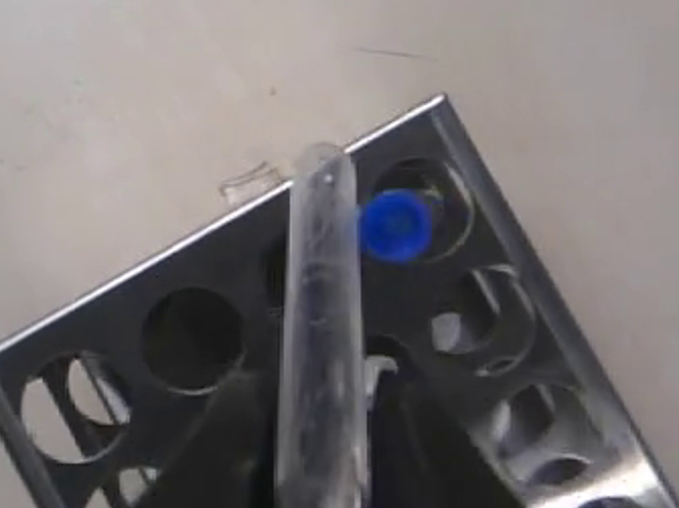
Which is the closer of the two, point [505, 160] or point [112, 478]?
point [112, 478]
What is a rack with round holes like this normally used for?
It is normally used to hold tubes upright.
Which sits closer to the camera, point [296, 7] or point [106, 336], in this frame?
point [106, 336]
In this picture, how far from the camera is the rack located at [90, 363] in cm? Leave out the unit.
20.0
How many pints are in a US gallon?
Eight pints
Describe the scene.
A shiny metal rack with round holes sits at an angle on a pale surface. A clear, rounded-end plastic tube extends over it from the bottom of the view, and a round blue cap-like piece is near one of the rack's corner holes.
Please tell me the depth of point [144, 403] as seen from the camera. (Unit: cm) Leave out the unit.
19.7
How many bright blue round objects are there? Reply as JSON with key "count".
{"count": 1}
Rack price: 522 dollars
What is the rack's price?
The rack's price is 522 dollars.
